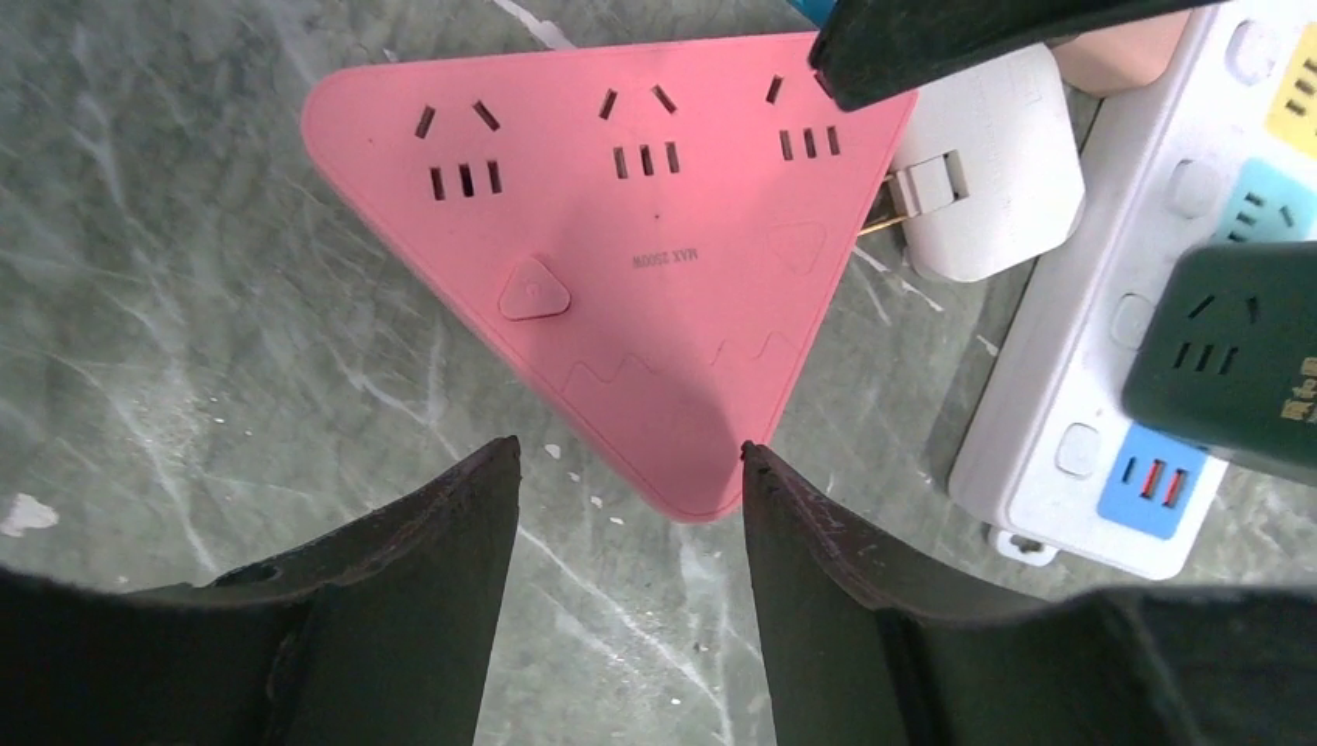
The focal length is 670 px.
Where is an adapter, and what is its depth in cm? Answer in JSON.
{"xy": [1223, 373], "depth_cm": 17.7}
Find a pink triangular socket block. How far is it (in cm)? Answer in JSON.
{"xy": [618, 190], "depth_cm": 15.7}
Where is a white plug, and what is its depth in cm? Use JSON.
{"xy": [985, 163], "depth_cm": 19.8}
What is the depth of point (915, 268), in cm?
21.4
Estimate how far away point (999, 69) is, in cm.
19.4
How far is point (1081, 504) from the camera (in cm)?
20.6
